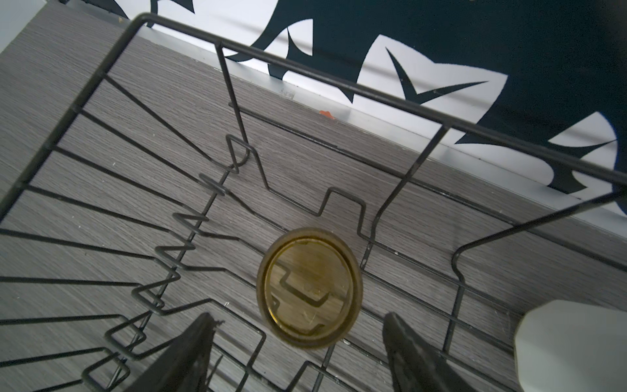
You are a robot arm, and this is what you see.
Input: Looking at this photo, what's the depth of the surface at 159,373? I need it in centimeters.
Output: 6.2
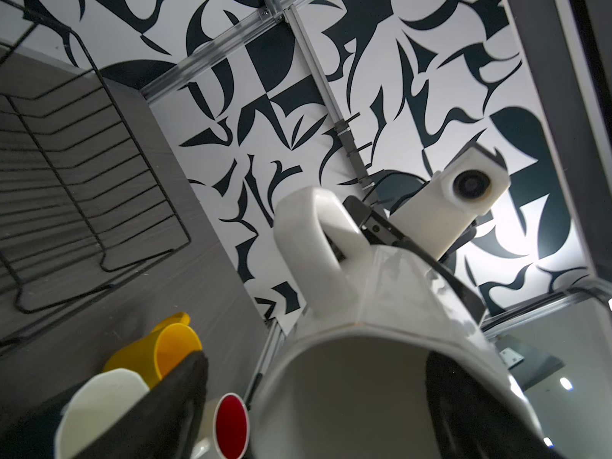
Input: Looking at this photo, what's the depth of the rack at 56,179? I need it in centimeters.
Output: 39.1
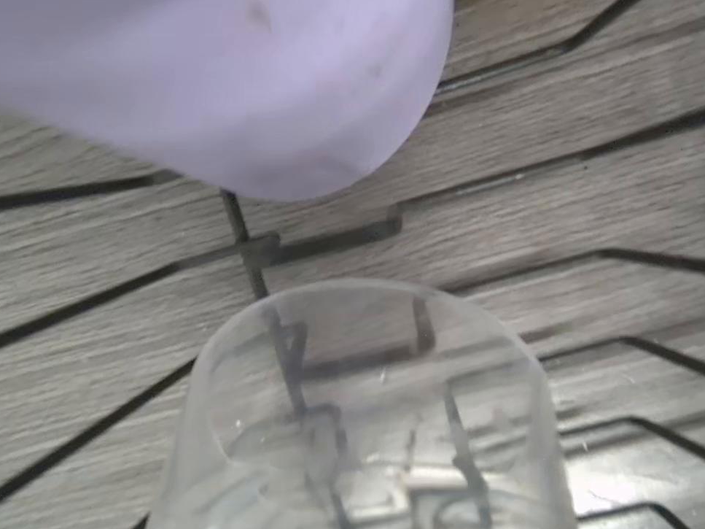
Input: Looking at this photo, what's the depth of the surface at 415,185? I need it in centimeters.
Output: 15.7
